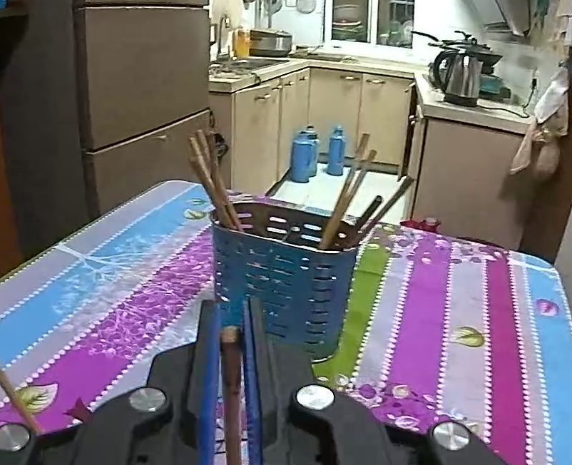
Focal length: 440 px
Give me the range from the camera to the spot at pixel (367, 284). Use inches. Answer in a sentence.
The estimated depth of the spot at pixel (367, 284) from the camera is 23.8 inches.
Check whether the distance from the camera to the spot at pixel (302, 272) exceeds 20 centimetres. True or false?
true
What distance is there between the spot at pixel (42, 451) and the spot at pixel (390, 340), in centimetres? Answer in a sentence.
The estimated distance from the spot at pixel (390, 340) to the spot at pixel (42, 451) is 47.9 centimetres.
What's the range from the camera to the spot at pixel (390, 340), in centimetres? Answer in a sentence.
The estimated depth of the spot at pixel (390, 340) from the camera is 50.3 centimetres.
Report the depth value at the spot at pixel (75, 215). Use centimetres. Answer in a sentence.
The camera sees the spot at pixel (75, 215) at a depth of 107.6 centimetres.
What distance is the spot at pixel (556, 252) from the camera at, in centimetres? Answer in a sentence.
The z-distance from the camera to the spot at pixel (556, 252) is 141.9 centimetres.
